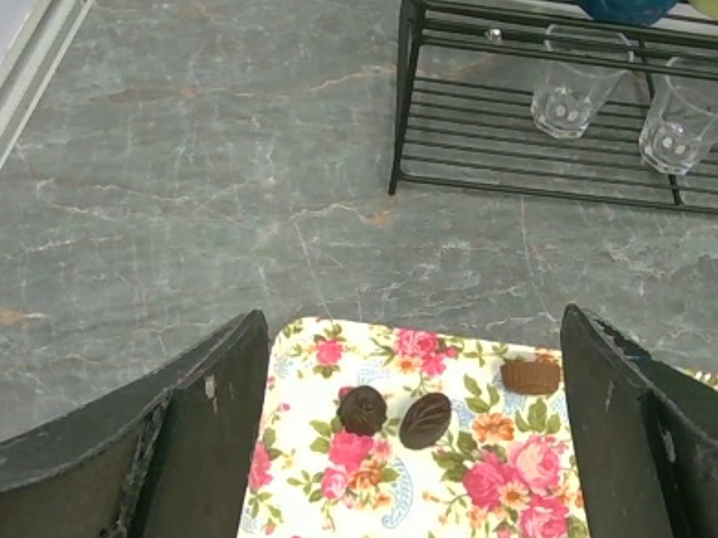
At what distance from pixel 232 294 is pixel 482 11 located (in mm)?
231

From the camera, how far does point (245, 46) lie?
582 millimetres

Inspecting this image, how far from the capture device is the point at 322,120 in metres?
0.547

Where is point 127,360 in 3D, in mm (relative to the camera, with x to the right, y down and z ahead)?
(-135, 54, 439)

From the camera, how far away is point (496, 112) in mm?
557

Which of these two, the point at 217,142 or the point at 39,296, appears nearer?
the point at 39,296

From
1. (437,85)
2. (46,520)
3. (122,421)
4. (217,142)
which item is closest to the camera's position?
(46,520)

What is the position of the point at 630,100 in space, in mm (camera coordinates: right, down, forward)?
(226, -141, 577)

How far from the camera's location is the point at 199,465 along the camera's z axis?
0.106 metres

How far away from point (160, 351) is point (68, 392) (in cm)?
5.4

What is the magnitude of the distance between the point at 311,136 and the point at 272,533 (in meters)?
0.280

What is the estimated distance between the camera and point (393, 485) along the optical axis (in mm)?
405

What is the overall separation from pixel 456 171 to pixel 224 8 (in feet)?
0.814

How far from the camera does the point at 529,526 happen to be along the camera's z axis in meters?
0.397

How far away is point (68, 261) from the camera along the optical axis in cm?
47.1

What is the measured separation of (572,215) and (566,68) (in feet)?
0.347

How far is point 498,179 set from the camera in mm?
526

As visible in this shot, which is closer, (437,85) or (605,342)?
(605,342)

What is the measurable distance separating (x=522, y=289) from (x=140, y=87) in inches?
12.68

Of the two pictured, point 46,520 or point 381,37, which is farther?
point 381,37

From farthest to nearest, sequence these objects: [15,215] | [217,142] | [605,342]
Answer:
1. [217,142]
2. [15,215]
3. [605,342]

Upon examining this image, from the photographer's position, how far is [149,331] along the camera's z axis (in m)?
0.450

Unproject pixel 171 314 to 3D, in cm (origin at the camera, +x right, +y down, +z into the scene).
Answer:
(-11.5, 2.8, 45.6)
